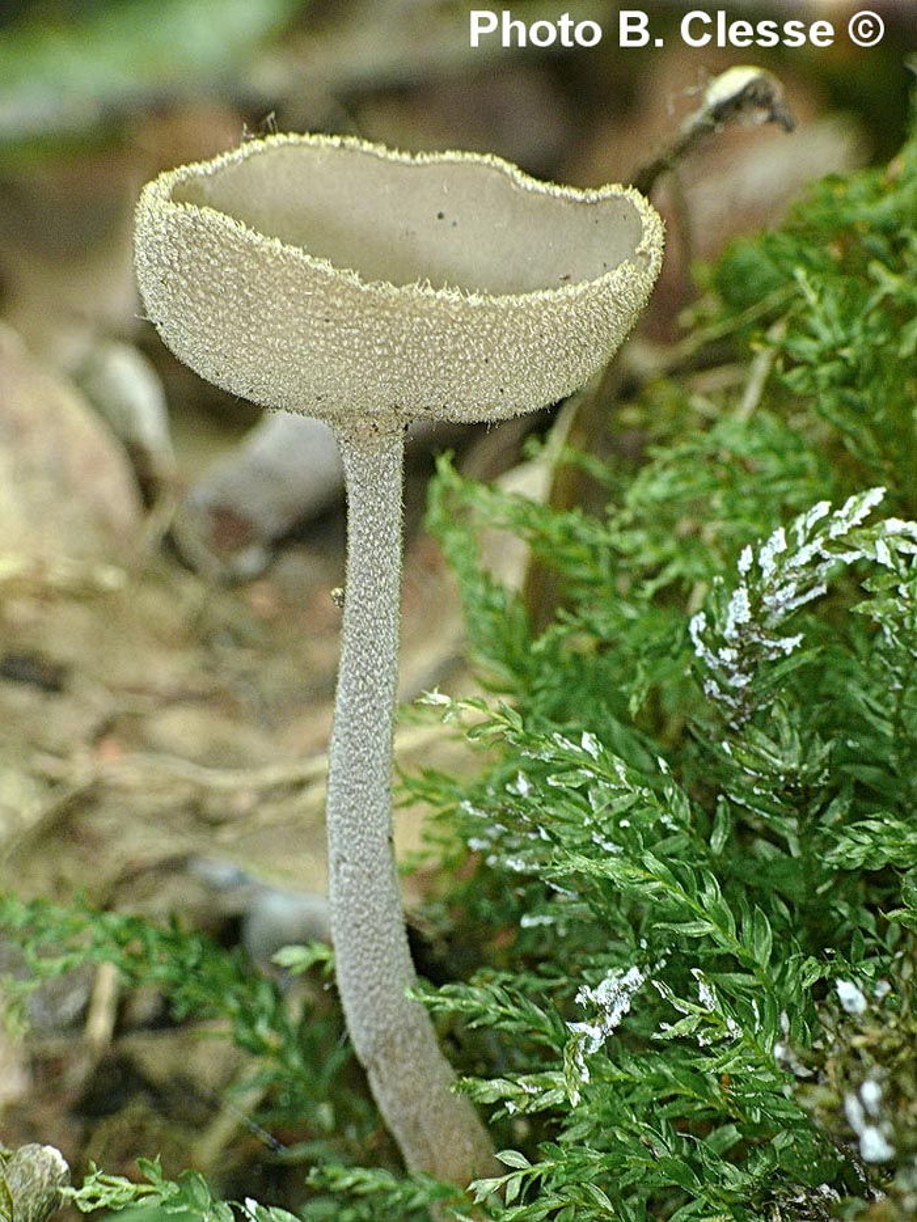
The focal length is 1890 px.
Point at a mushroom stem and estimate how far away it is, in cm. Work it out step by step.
Position in the image: (370, 834)
Edges: (349, 431), (417, 1170)
Span in the image = √((417 − 349)² + (1170 − 431)²) = 742 px
Actual span ≈ 4.5 cm
Distance from the camera = focal length × actual span / span in the image = 1890 × 4.5 / 742 = 11.5 cm
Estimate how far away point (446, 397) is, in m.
0.100
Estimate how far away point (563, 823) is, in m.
0.114
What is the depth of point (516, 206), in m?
0.118
